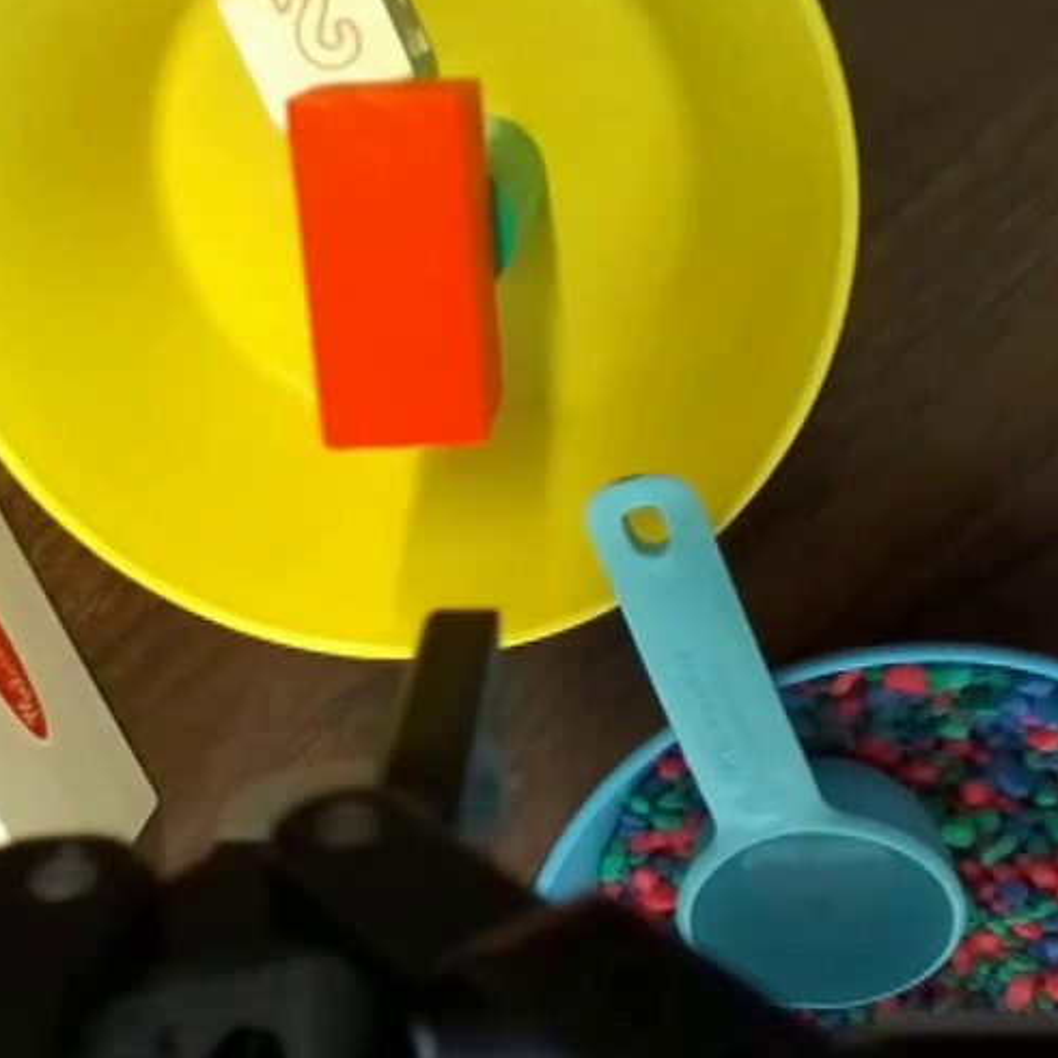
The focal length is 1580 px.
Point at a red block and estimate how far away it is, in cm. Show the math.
Location: (388, 160)
Edges: (380, 85), (421, 445)
Size in pixels = √((421 - 380)² + (445 - 85)²) = 362 px
Physical size ≈ 6.0 cm
Distance from the camera = focal length × physical size / size in pixels = 1580 × 6.0 / 362 = 26.2 cm
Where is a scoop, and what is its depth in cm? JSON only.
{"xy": [819, 886], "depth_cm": 33.9}
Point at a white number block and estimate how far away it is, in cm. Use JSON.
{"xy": [322, 20], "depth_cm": 30.5}
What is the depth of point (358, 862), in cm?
11.0
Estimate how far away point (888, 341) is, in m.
0.359
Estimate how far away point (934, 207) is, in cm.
34.8
